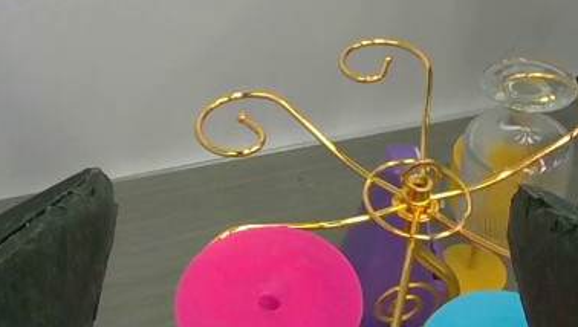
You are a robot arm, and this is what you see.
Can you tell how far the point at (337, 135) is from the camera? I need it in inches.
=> 35.6in
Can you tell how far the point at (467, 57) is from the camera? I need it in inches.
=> 34.7in
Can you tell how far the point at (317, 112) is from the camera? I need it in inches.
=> 34.5in
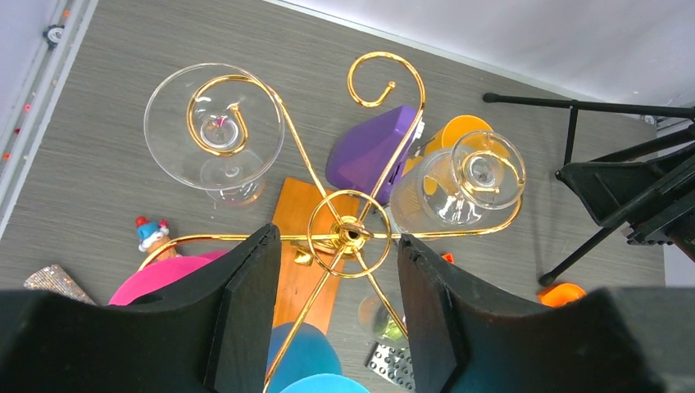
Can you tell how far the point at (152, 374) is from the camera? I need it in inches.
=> 2.1in
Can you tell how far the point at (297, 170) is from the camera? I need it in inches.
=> 22.2in
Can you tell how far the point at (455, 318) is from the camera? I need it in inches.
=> 2.9in
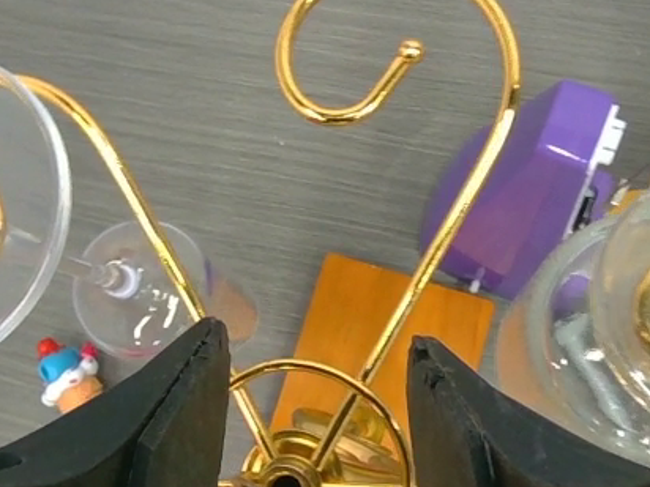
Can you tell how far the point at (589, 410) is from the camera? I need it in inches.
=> 6.5in
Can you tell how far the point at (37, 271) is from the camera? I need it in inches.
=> 5.8in
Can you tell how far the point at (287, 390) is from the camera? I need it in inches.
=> 18.0in
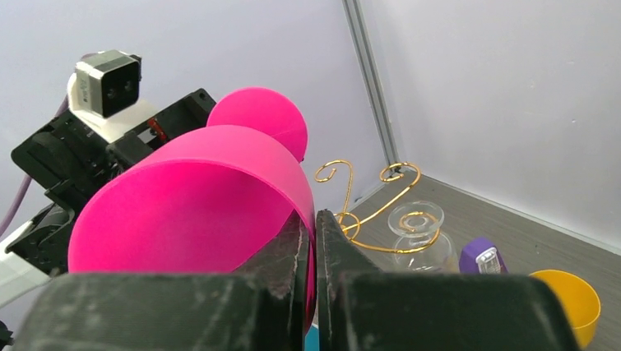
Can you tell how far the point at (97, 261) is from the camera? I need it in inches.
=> 5.0in
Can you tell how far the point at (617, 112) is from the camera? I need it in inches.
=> 20.4in
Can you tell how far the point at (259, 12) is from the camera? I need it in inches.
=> 30.1in
